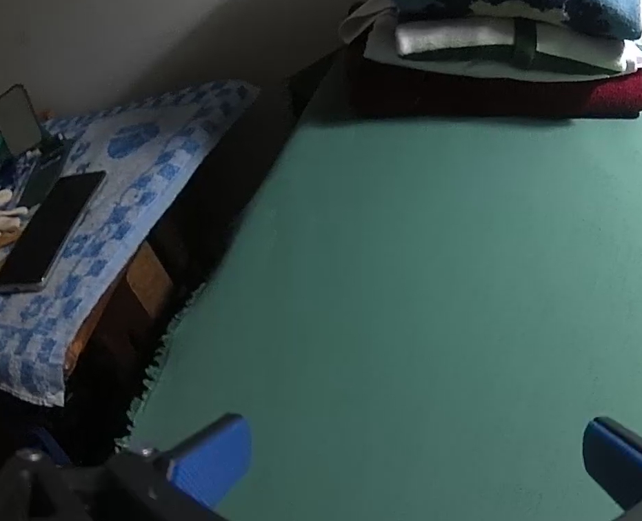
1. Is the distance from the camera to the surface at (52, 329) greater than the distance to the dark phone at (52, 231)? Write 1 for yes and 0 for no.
0
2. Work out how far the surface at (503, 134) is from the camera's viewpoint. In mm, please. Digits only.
435
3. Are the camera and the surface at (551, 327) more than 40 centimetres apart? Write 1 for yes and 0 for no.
0
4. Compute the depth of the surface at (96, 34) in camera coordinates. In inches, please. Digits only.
28
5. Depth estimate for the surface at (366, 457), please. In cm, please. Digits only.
26
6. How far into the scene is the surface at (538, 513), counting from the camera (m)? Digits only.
0.21
